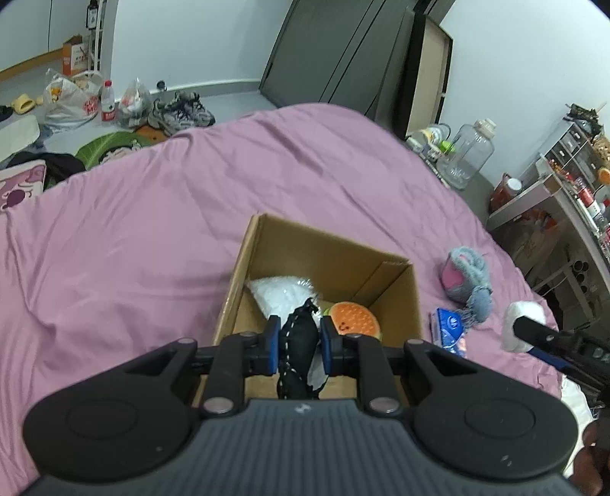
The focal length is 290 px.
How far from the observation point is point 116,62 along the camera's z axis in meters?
0.788

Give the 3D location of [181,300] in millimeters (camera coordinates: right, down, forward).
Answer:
(-119, 45, 260)

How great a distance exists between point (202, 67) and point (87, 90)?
0.589 meters

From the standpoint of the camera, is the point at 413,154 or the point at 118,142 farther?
the point at 118,142

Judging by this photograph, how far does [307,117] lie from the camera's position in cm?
54.2

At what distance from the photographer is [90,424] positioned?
1.65 inches

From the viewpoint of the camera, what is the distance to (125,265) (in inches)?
10.18

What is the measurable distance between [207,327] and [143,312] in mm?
65

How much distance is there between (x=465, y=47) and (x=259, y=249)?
1127 millimetres

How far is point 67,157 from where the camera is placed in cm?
72.1

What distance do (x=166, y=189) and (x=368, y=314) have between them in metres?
0.285

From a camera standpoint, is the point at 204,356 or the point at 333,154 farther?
the point at 333,154

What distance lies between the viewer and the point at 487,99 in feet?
2.569

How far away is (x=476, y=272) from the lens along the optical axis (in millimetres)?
365

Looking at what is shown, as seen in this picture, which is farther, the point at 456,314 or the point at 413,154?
the point at 413,154

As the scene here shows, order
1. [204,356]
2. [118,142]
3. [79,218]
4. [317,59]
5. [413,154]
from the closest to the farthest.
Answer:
[204,356] < [79,218] < [413,154] < [118,142] < [317,59]

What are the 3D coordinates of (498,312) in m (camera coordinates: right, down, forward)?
(0.359, 0.105, 0.422)

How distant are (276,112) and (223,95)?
3.604ft

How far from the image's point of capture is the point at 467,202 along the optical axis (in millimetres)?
701

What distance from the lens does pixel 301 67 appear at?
50.30 inches

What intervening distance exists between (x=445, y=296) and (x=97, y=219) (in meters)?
0.494

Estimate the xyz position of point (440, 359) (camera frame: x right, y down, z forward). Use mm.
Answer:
(46, 35, 83)

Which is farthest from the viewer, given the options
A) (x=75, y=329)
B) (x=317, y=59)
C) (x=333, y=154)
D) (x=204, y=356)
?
(x=317, y=59)
